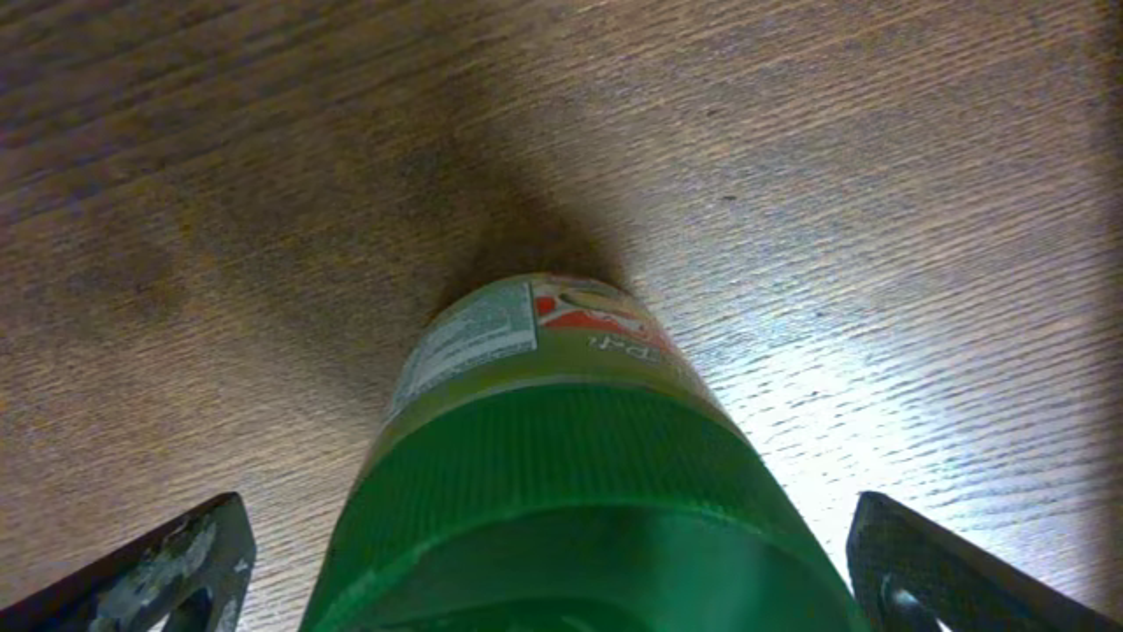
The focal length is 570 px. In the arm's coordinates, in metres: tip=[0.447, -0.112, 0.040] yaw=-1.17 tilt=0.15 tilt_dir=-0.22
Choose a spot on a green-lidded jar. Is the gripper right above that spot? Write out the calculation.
Green-lidded jar: pixel (567, 502)
Going straight down, the gripper lands at: (539, 400)
Offset right in the image: about -0.002 m
Offset up in the image: about 0.028 m (as if seen from straight overhead; perspective puts the point's pixel below the landing spot)
Image right, in the arm's axes = (cos(yaw), sin(yaw)) = (cos(-1.17), sin(-1.17)) = (0.390, -0.921)
Image up, in the arm's axes = (-sin(yaw), cos(yaw)) = (0.921, 0.390)
Move = offset right * image right + offset up * image up = -0.002 * (0.390, -0.921) + 0.028 * (0.921, 0.390) = (0.025, 0.013) m
New position = tip + move = (0.447, -0.112) + (0.025, 0.013) = (0.472, -0.099) m
Length of the move = sqrt(0.025^2 + 0.013^2) = 0.028 m
Lined up (within 0.02 m)? 0.028 >= 0.02, so no
